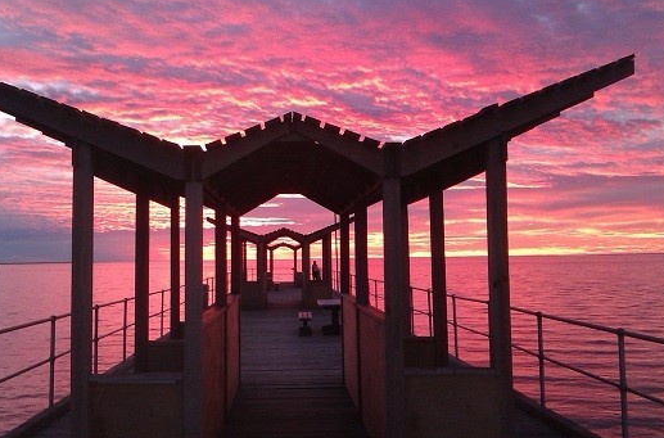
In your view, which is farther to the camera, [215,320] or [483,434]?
[215,320]

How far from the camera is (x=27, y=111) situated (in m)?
5.12

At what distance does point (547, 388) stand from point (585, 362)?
6612mm

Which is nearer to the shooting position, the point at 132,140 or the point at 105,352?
the point at 132,140

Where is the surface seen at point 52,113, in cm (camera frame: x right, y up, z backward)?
(-234, 88, -513)

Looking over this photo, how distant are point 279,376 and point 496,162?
5.69 meters

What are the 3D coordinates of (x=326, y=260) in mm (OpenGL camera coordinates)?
(-195, -1490, -22805)

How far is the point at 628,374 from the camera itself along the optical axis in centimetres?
2518

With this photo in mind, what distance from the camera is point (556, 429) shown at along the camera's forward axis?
6.68 meters

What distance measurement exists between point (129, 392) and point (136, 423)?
0.85 feet

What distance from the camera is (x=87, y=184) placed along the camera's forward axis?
204 inches

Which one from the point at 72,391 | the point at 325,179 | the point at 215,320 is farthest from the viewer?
the point at 325,179

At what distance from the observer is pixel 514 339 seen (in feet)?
116

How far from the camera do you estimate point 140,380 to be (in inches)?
204

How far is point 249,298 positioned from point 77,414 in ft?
54.0

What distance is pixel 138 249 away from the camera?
6951 mm

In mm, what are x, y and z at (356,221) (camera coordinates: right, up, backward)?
(318, -34, -8307)

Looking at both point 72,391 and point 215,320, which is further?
point 215,320

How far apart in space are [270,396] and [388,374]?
3532 millimetres

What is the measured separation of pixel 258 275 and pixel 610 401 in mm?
12229

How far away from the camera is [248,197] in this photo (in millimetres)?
9184

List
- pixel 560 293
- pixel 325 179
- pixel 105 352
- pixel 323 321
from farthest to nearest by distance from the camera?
pixel 560 293 > pixel 105 352 > pixel 323 321 > pixel 325 179

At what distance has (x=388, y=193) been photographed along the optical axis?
5.48 metres
